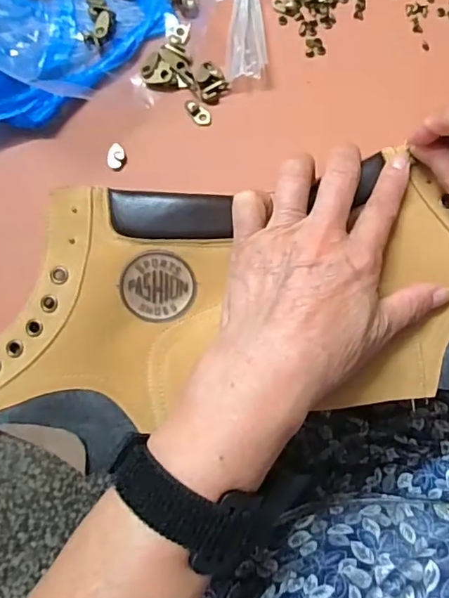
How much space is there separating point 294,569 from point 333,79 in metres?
0.288

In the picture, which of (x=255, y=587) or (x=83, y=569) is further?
(x=255, y=587)

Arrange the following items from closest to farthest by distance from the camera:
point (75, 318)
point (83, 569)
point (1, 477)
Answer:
point (83, 569), point (75, 318), point (1, 477)

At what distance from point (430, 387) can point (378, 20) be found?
23.0 cm

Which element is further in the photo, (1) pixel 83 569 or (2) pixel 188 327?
(2) pixel 188 327

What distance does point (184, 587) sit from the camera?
220 millimetres

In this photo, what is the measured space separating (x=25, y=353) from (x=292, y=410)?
0.509ft

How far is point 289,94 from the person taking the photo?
1.057ft

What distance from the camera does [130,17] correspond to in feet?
1.104

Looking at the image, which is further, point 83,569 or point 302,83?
point 302,83

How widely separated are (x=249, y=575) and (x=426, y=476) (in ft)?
0.533

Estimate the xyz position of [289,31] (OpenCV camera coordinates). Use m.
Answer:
(0.041, -0.166, 0.327)

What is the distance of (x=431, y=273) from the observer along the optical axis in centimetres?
28.8

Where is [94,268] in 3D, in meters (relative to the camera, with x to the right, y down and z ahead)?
(-0.068, -0.016, 0.300)

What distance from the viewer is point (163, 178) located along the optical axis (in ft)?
1.051

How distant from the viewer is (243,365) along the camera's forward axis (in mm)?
233

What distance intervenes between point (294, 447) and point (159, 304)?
0.847ft

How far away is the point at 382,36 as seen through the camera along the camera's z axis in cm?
32.1

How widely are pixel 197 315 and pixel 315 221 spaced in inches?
3.46

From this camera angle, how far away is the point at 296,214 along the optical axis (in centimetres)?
26.1

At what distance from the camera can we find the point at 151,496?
22.7cm

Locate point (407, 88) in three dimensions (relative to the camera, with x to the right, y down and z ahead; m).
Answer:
(0.113, -0.130, 0.314)

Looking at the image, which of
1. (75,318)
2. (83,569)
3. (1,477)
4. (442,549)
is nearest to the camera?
(83,569)
